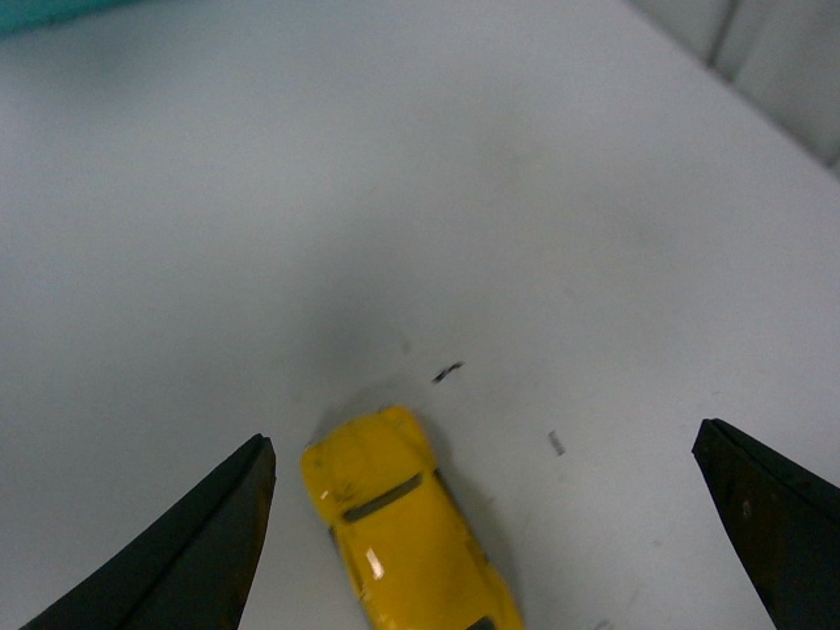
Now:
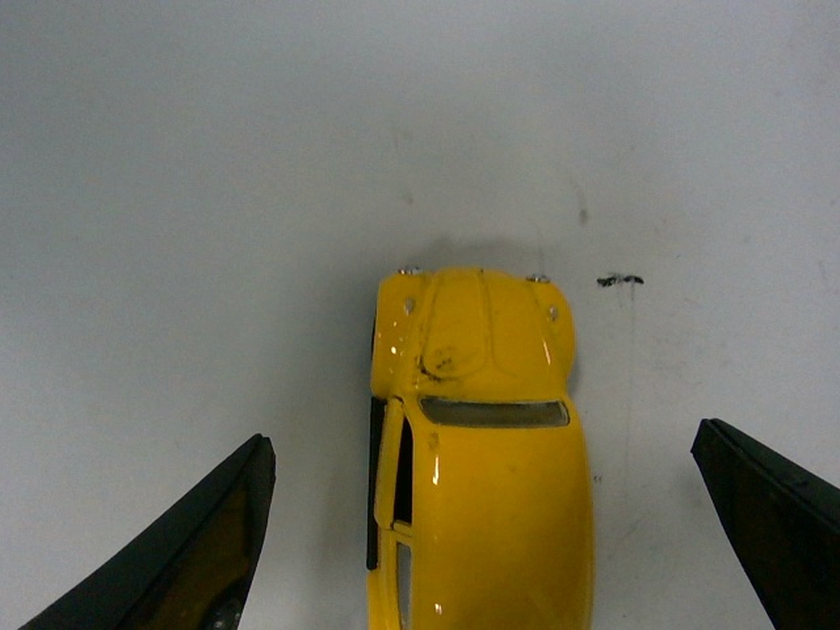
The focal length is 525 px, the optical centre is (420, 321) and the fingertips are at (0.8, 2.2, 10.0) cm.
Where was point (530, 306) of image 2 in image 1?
[384, 426]
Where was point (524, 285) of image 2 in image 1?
[377, 416]
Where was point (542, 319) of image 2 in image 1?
[394, 430]
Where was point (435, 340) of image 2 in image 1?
[338, 477]
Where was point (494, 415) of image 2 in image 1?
[384, 500]
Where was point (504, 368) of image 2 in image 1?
[381, 471]
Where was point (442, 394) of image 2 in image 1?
[353, 505]
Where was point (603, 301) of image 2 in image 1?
[442, 390]
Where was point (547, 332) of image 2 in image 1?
[400, 435]
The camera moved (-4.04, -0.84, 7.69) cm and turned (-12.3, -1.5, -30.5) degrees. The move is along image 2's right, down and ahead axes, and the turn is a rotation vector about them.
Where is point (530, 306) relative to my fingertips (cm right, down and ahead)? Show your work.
Match in image 1: (384, 426)
Lens distortion: small
Corrected for the turn = (384, 426) rotated by (12.3, 1.5, 30.5) degrees = (379, 288)
Disparity in x = 379 - 530 = -151 px
Pixels from centre = 379 - 420 = -41 px
Depth = (focal length * move right - pixels from centre * move ahead) / disparity = (525 * (-4.04) - (-41) * 7.69) / (-151) = (-2121 - (-315.29)) / (-151) = -1805.71 / (-151) = 12.0 cm
Right of the camera = (x - centre x) * depth / focal length = (530 - 420) * 12.0 / 525 = 2.5 cm
Down from the camera = (y - centre y) * depth / focal length = (306 - 321) * 12.0 / 525 = -0.3 cm
From the fingertips = (right, down, depth) - fingertips = (2.5, -0.3, 12.0) - (0.8, 2.2, 10.0) = (1.7, -2.5, 2.0) cm
Would the fingertips close on that exact spot? no
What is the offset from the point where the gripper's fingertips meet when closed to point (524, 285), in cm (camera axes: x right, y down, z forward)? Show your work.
Match in image 1: (377, 416)
Lens distortion: small
Corrected for the turn = (377, 416) rotated by (12.3, 1.5, 30.5) degrees = (378, 277)
Disparity in x = 378 - 524 = -146 px
Pixels from centre = 378 - 420 = -42 px
Depth = (focal length * move right - pixels from centre * move ahead) / disparity = (525 * (-4.04) - (-42) * 7.69) / (-146) = (-2121 - (-322.98)) / (-146) = -1798.02 / (-146) = 12.3 cm
Right of the camera = (x - centre x) * depth / focal length = (524 - 420) * 12.3 / 525 = 2.4 cm
Down from the camera = (y - centre y) * depth / focal length = (285 - 321) * 12.3 / 525 = -0.8 cm
From the fingertips = (right, down, depth) - fingertips = (2.4, -0.8, 12.3) - (0.8, 2.2, 10.0) = (1.6, -3.0, 2.3) cm
Would the fingertips close on that exact spot? no
